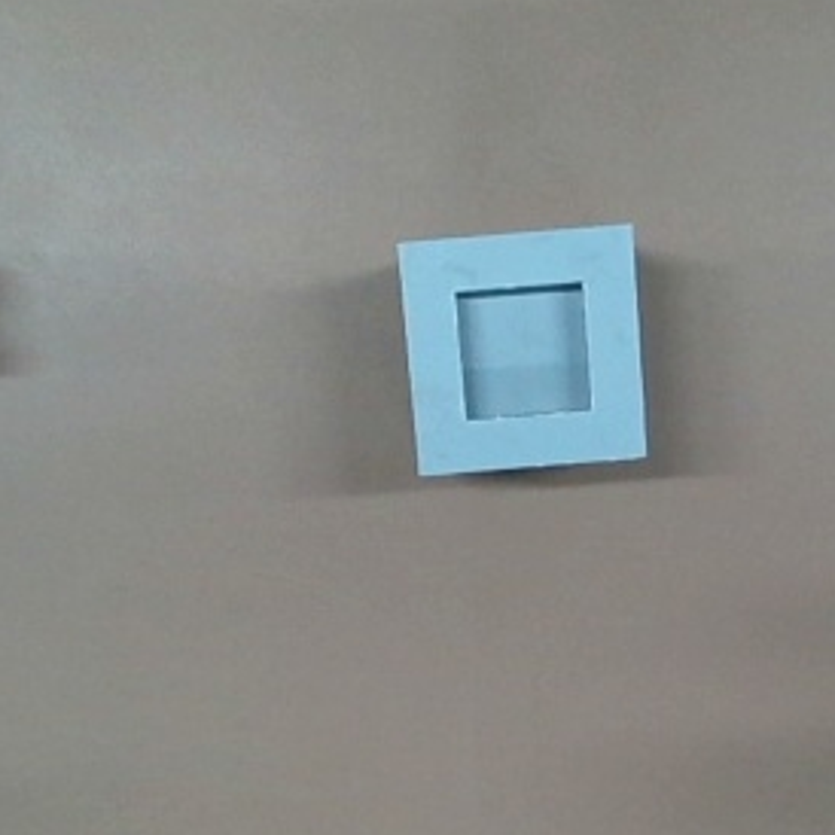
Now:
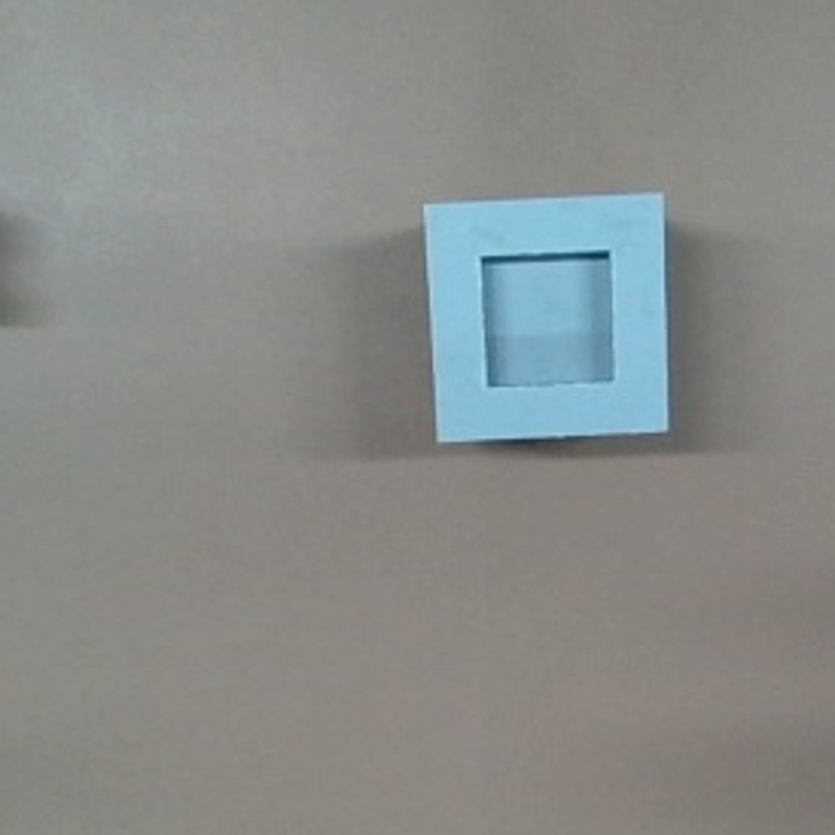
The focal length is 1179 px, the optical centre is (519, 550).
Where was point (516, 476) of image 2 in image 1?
[499, 507]
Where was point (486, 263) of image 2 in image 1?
[460, 298]
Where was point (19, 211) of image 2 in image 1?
[0, 263]
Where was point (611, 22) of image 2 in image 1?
[576, 59]
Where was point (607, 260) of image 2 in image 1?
[580, 291]
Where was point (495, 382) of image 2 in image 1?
[474, 415]
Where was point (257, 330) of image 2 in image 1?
[238, 371]
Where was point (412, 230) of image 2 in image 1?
[388, 268]
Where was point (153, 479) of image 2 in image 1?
[140, 522]
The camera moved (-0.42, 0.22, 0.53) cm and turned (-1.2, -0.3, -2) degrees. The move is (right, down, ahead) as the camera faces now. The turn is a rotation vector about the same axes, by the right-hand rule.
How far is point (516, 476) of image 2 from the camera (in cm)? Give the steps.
Same point in image 1: (499, 507)
Lens distortion: small
Corrected for the turn = (499, 507) rotated by (1.2, 0.3, 2) degrees = (507, 482)
Parallax in x = 507 - 516 = -9 px, too small to triangulate
Depth: about 53.9 cm
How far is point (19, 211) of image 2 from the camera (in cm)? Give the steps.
Same point in image 1: (0, 263)
Lens distortion: small
Corrected for the turn = (0, 263) rotated by (1.2, 0.3, 2) degrees = (15, 219)
Parallax in y = 219 - 211 = 8 px, too small to triangulate
Depth: about 51.7 cm
